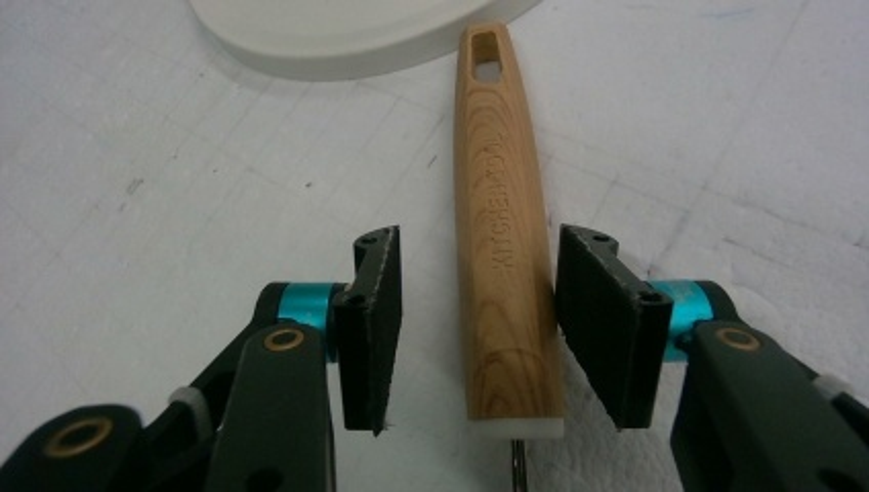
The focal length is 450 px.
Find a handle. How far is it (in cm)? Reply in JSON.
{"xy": [505, 273], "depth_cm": 10.2}
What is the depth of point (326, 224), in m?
0.145
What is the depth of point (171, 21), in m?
0.214
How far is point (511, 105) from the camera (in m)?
0.126
